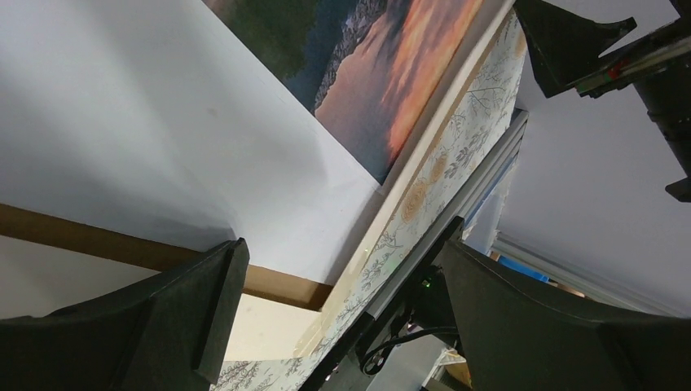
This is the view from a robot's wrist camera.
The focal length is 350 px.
What's the depth to the point at (x=195, y=308)? Roughly is fine. -> 10 cm
Between the point at (x=234, y=351) and the point at (x=620, y=204), which is nearer the lens? -> the point at (x=234, y=351)
In terms of distance from the camera, does the point at (x=547, y=189) exceed the point at (x=226, y=53)? (yes/no) -> yes
Give me the depth of the point at (x=238, y=107). Roughly is fine. -> 12 cm
How far is the point at (x=605, y=209) from where the picture was taken? Roughly is fine. -> 53 cm
